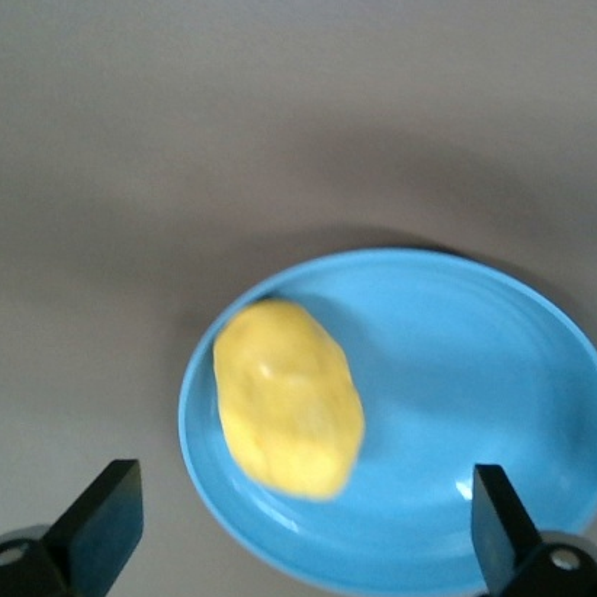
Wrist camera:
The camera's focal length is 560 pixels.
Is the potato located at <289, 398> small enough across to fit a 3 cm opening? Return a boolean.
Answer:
False
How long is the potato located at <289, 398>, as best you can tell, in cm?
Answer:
That's around 9 cm.
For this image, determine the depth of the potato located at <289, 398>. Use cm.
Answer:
Maybe 22 cm.
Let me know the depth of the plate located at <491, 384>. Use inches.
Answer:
Approximately 10 in.
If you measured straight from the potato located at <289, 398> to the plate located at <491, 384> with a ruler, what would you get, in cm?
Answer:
It's about 10 cm.
